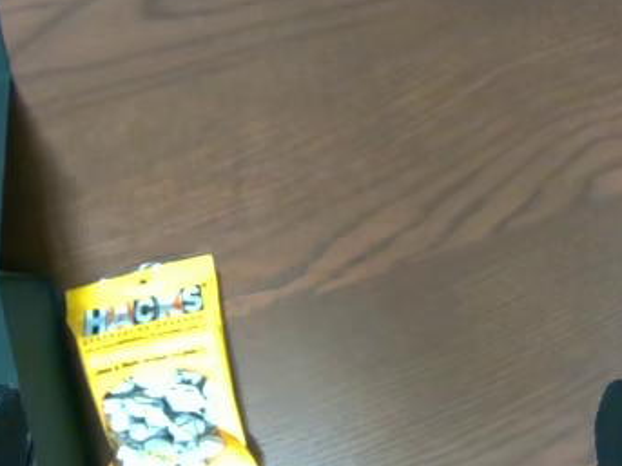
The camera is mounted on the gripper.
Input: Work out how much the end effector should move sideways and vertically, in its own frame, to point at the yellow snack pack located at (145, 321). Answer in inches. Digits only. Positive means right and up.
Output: -4.6, -7.0
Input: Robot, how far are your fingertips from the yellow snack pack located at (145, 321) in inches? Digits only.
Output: 13.9
